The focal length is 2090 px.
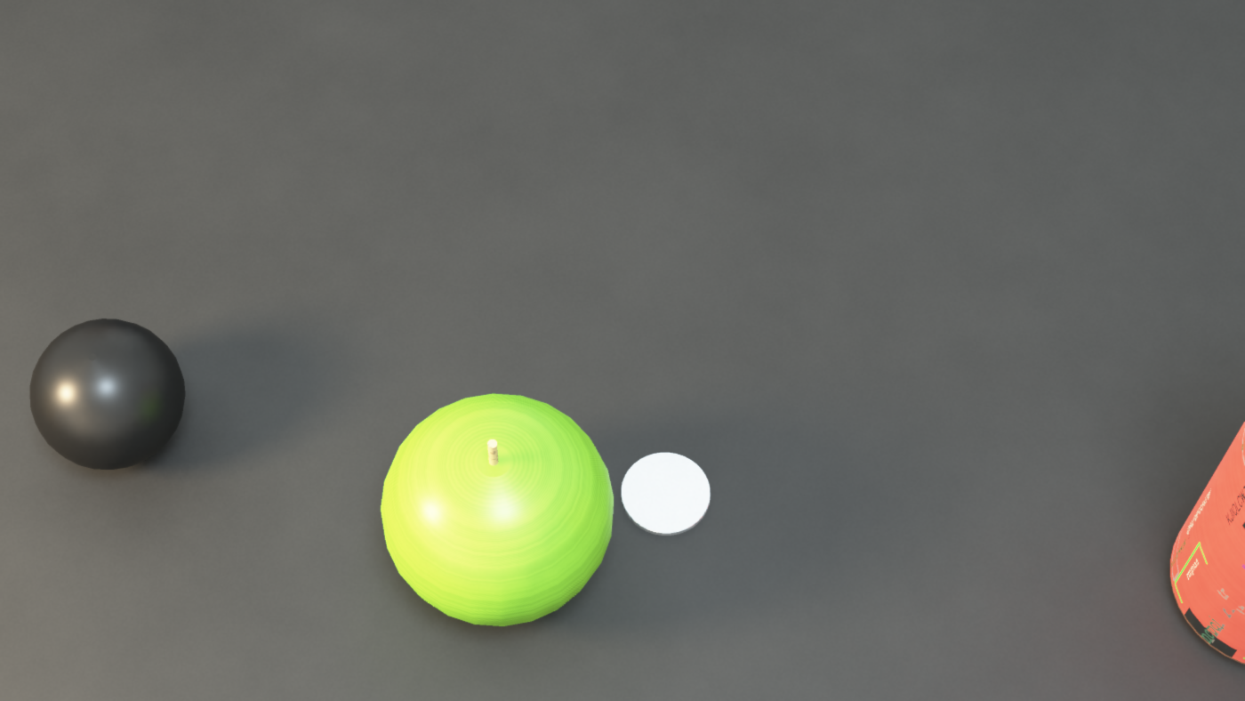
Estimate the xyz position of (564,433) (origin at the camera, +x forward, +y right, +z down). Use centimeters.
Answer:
(55.5, -1.5, 2.2)

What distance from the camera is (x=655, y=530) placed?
1.955 ft

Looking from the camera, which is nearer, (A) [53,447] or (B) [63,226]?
(A) [53,447]

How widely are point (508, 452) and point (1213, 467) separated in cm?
21.2

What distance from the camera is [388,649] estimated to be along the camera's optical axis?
0.579 meters

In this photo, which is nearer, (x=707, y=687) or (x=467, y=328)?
(x=707, y=687)

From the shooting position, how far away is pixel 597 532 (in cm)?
55.4

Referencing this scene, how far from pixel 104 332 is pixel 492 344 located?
11.5 cm

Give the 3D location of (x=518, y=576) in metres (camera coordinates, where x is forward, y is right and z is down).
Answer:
(0.543, -0.027, 0.058)

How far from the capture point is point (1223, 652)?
57.7cm

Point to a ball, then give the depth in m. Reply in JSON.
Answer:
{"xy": [107, 394], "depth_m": 0.572}

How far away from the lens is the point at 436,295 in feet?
2.084

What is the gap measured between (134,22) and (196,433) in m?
0.155

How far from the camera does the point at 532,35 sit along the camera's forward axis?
2.246ft

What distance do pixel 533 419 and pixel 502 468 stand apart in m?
0.019

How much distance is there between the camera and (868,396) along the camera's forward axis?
24.43 inches

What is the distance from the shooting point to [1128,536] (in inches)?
23.59

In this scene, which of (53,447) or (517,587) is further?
(53,447)
